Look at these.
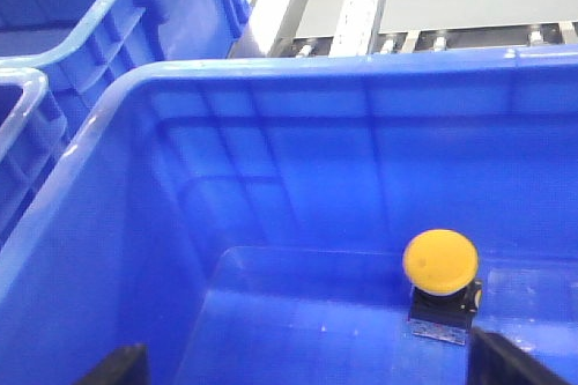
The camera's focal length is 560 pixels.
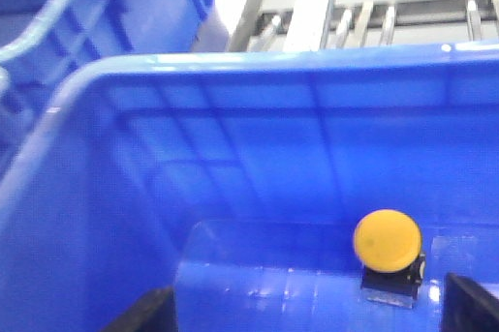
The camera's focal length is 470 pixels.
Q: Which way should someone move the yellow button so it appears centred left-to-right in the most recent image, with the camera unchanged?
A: left
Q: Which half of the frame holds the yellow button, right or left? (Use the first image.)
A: right
